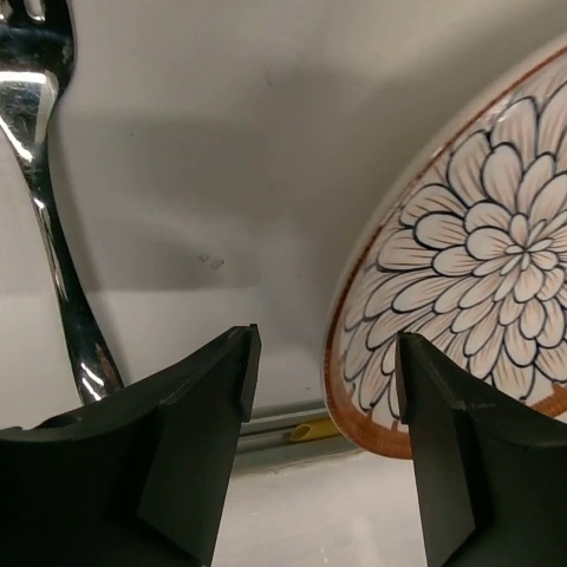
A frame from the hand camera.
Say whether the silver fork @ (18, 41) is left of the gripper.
yes

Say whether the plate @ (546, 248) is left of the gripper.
no

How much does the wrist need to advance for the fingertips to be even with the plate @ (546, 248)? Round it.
6 centimetres

